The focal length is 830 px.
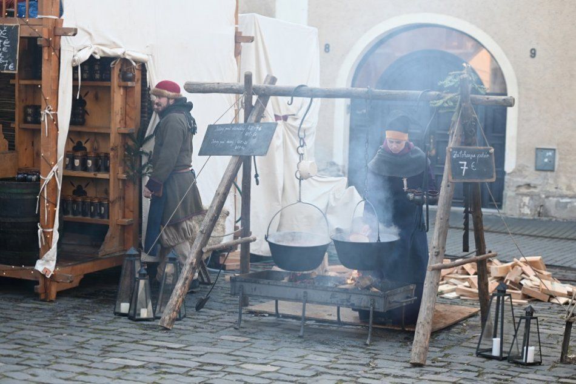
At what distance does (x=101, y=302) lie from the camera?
24.0ft

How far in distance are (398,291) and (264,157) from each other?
3749 mm

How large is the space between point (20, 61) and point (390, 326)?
4.45 metres

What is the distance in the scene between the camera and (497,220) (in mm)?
13359

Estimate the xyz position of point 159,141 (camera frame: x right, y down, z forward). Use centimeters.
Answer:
(-117, -46, 761)

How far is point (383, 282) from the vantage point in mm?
6512

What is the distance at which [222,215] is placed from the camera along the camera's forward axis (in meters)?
8.76

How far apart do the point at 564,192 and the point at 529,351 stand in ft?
27.3

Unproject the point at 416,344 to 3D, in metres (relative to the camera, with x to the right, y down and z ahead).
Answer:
(0.86, 1.02, 5.56)

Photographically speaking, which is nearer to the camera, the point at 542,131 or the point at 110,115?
the point at 110,115

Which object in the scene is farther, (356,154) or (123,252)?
(356,154)

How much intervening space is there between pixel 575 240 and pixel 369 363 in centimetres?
698

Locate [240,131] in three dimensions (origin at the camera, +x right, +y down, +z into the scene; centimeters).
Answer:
(-38, -48, 666)

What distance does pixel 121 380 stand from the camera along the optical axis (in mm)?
4934

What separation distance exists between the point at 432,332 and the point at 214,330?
1.69 meters

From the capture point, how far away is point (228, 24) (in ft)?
29.9

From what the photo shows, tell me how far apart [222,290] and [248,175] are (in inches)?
58.4

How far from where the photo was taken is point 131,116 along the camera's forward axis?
26.0 feet

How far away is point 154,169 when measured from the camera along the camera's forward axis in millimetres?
7551

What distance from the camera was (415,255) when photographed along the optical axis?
22.0 feet

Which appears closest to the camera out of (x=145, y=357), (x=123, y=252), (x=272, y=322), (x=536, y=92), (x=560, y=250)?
(x=145, y=357)

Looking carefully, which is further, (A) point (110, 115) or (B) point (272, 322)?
(A) point (110, 115)

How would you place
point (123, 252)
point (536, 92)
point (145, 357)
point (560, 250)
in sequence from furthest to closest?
1. point (536, 92)
2. point (560, 250)
3. point (123, 252)
4. point (145, 357)
